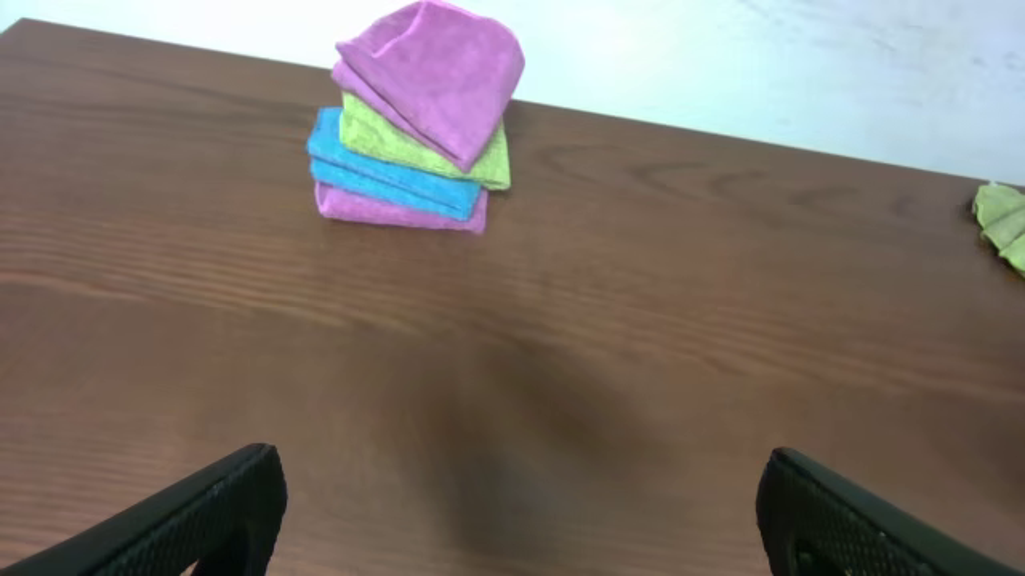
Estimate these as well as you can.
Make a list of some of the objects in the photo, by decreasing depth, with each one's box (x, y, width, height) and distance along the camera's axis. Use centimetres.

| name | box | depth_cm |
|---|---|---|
| purple cloth | [316, 182, 171, 52] | 44.7 |
| purple cloth | [332, 0, 193, 171] | 44.4 |
| blue cloth | [308, 107, 172, 114] | 44.3 |
| green cloth | [340, 93, 171, 97] | 42.6 |

